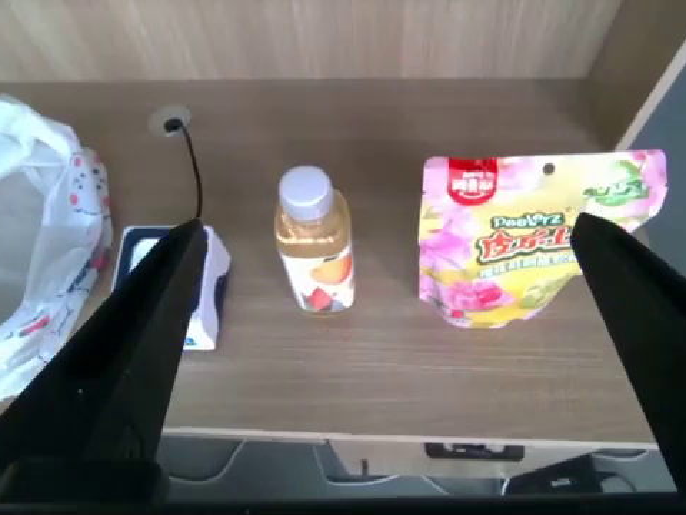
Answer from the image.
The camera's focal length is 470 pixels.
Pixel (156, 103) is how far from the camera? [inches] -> 25.5 inches
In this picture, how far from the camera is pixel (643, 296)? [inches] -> 3.6 inches
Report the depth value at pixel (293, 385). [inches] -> 17.8 inches
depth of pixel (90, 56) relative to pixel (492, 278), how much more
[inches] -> 8.9 inches
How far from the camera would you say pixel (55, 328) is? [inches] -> 18.4 inches
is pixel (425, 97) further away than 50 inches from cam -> no
